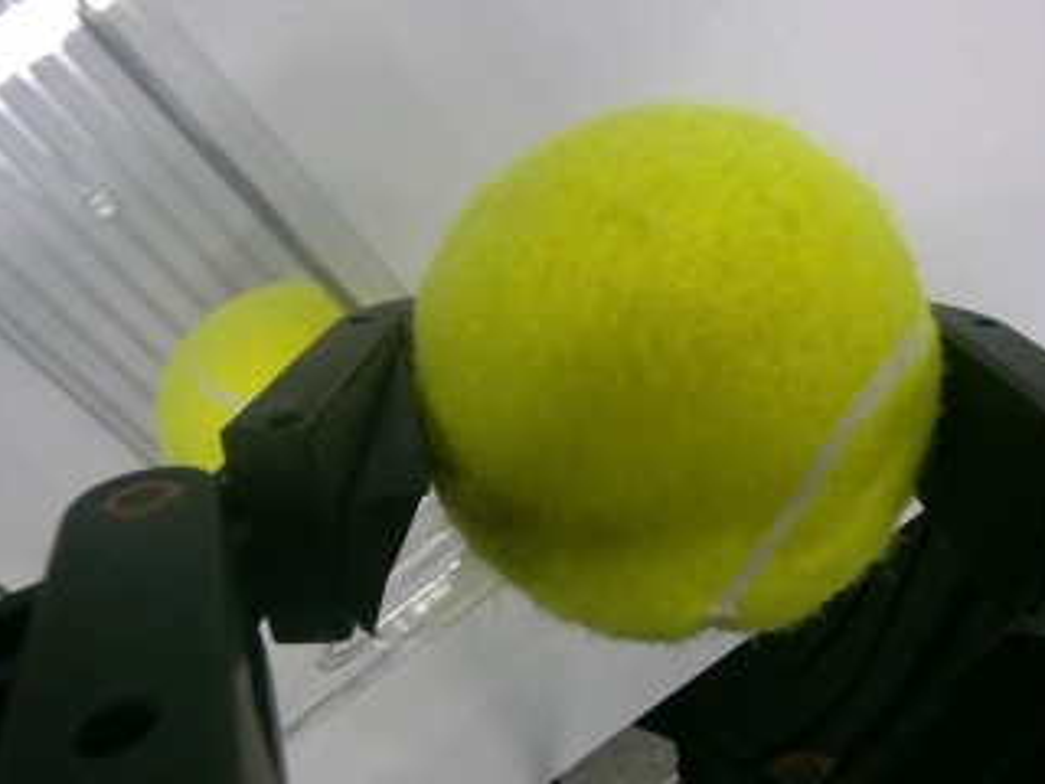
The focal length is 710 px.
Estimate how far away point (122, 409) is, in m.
0.208
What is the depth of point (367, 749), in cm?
25.9
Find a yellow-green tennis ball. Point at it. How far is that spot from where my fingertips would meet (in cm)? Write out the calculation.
Where the fingertips would meet: pixel (661, 361), depth ≈ 10.8 cm
Yellow-green tennis ball: pixel (253, 334), depth ≈ 15.6 cm
Ahead = object depth − fingertip depth = 15.6 − 10.8 = 4.8 cm
Right of the fingertips ≈ -8.8 cm
Down from the fingertips ≈ -0.8 cm
Straight-line distance = √(ahead² + right² + down²) = √(4.8² + (-8.8)² + (-0.8)²) = 10.1 cm
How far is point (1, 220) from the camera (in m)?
0.188
